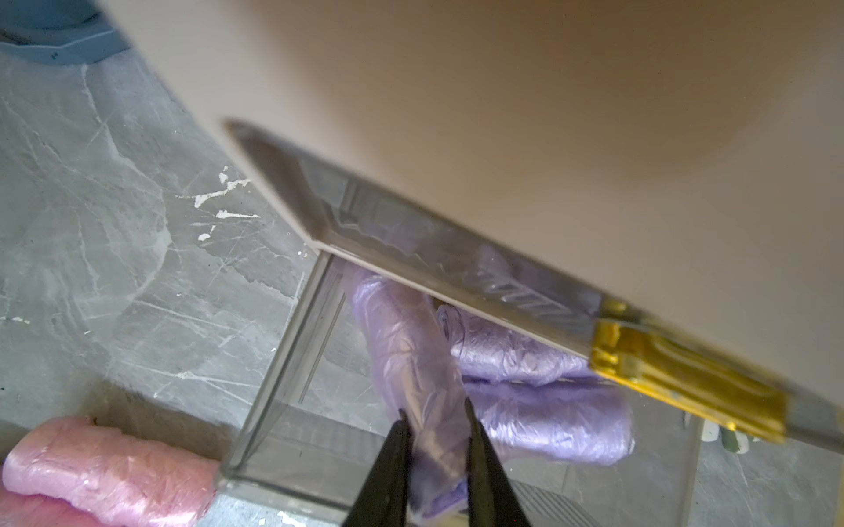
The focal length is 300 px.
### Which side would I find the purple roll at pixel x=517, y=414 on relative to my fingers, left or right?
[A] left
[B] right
[B]

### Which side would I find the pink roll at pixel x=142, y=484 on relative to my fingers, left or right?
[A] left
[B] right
[A]

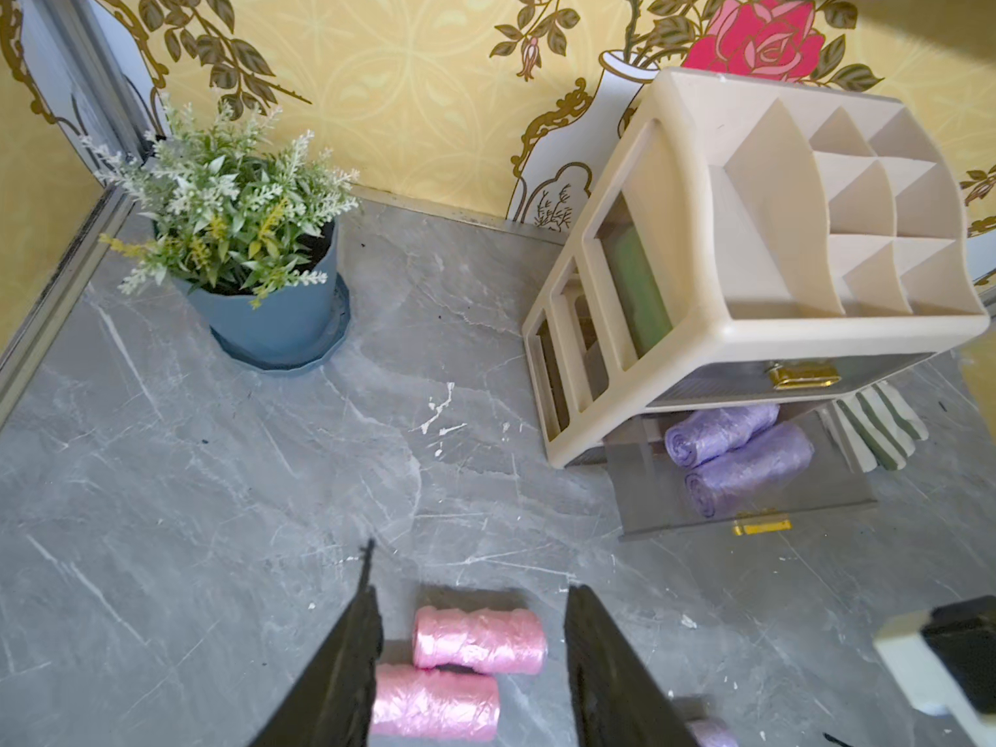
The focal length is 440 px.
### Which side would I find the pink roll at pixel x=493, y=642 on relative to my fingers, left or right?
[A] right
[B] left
[A]

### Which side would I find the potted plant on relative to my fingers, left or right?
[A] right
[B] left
[B]

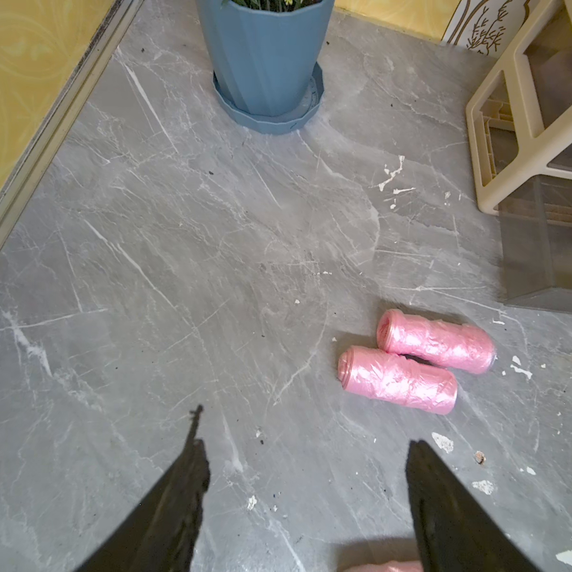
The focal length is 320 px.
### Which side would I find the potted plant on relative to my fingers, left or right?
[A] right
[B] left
[B]

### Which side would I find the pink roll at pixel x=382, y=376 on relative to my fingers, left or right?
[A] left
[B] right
[B]

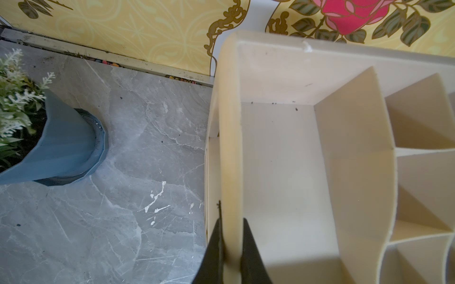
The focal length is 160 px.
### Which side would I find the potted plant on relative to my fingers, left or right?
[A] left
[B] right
[A]

